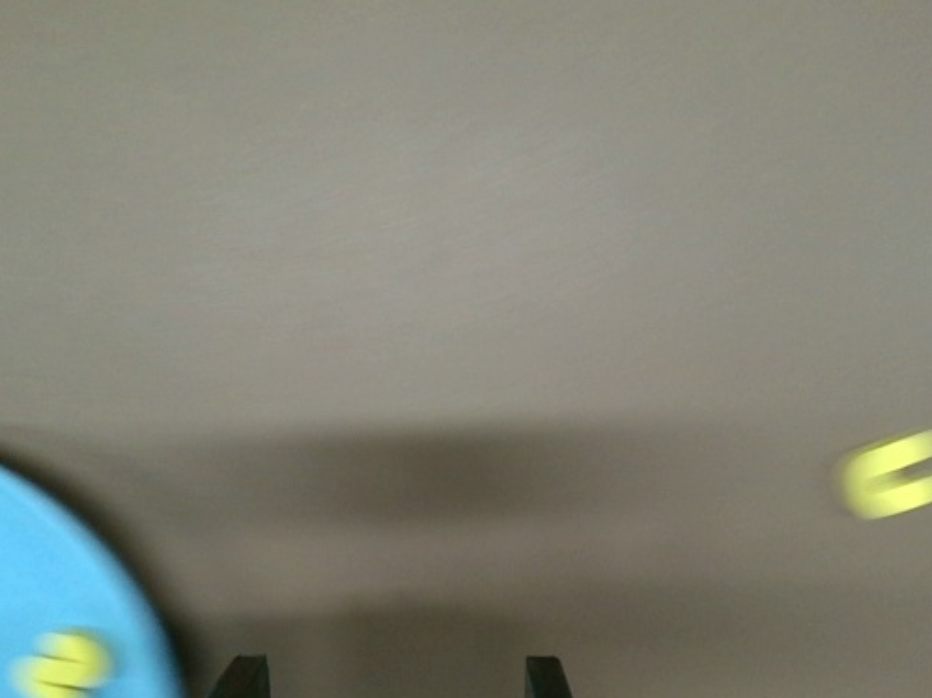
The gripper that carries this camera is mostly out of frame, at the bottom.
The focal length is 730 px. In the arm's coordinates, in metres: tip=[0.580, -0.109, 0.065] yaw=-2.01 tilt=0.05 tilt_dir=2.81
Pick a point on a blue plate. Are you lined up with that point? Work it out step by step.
Blue plate: at (0, 642)
Where the gripper would land: (408, 578)
Gap right in the image ≈ -0.131 m
Gap up in the image ≈ -0.016 m
Image right, in the arm's axes = (cos(yaw), sin(yaw)) = (cos(-2.01), sin(-2.01)) = (-0.425, -0.905)
Image up, in the arm's axes = (-sin(yaw), cos(yaw)) = (0.905, -0.425)
Move = gap right × image right + gap up × image up = -0.131 × (-0.425, -0.905) + (-0.016) × (0.905, -0.425) = (0.041, 0.125) m
Goal = tip + move = (0.580, -0.109) + (0.041, 0.125) = (0.621, 0.016) m
Distance to move = √(0.041² + 0.125²) = 0.132 m
Lined up (within 0.02 m)? 0.132 ≥ 0.02, so no
